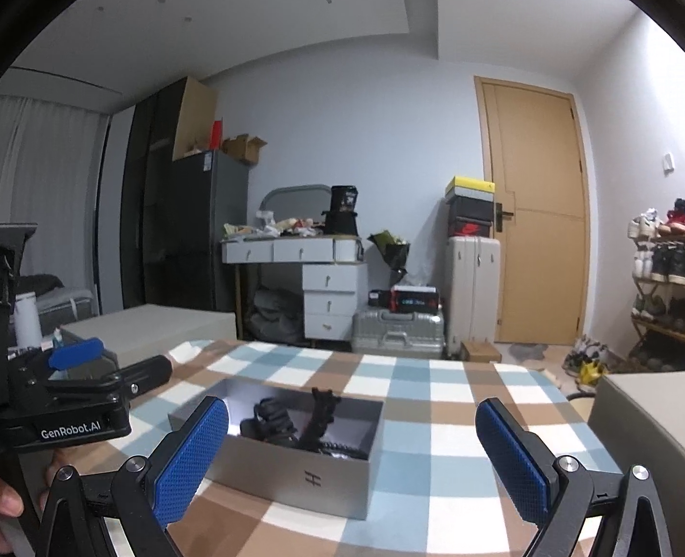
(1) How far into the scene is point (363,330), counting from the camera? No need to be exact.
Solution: 1.49 metres
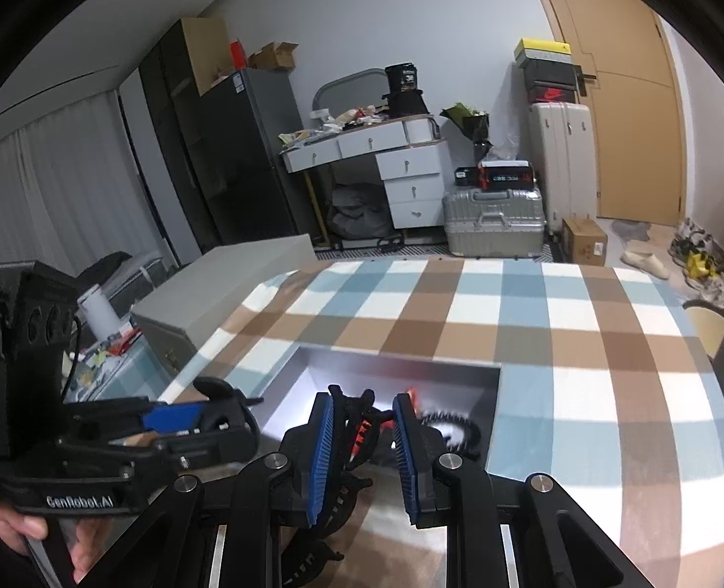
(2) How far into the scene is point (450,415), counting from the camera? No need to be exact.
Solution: 0.23 metres
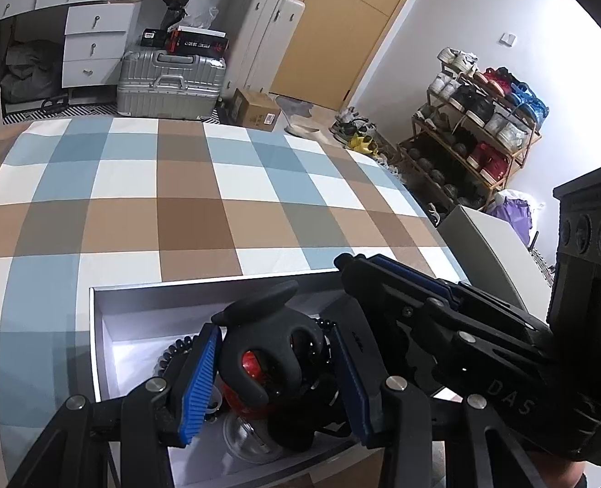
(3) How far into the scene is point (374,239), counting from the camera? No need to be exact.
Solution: 0.33 metres
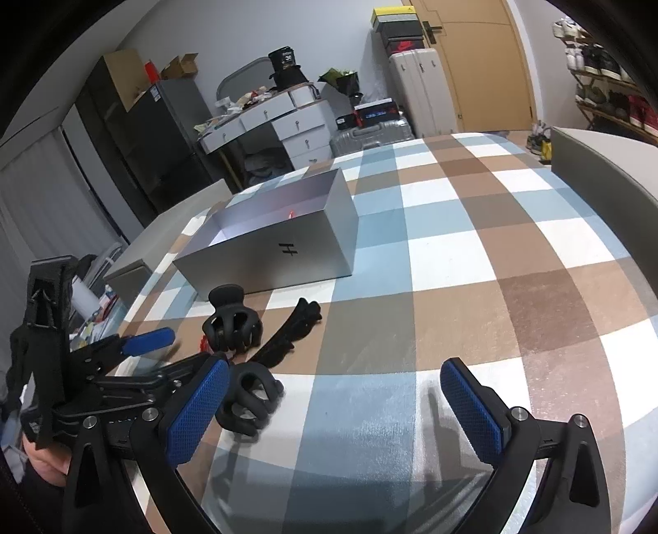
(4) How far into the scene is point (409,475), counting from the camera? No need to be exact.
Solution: 0.09 metres
